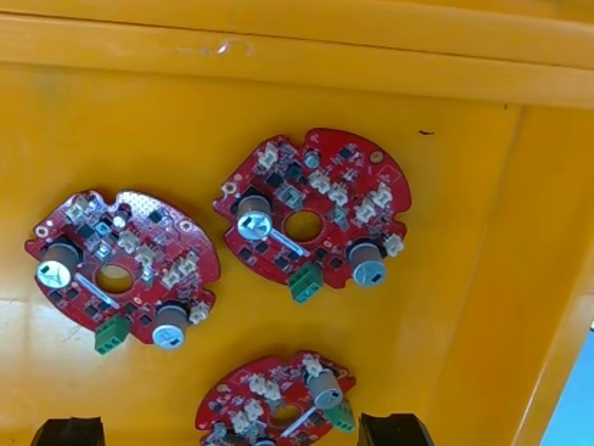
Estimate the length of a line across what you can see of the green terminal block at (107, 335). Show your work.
Real size ~ 2.0 cm
Edge pixels: (94, 346), (128, 321)
Apparent size = sqrt((128 - 94)**2 + (346 - 321)**2) = 42 px
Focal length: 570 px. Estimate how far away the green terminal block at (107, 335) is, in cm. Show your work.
Distance from the camera = focal length * real size / apparent size = 570 * 2.0 / 42 = 27.1 cm
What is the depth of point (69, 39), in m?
0.179
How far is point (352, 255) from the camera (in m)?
0.282
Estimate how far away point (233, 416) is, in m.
0.316
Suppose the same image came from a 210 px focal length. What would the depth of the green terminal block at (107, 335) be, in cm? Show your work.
Distance from the camera = focal length * real size / apparent size = 210 * 2.0 / 42 = 10.0 cm
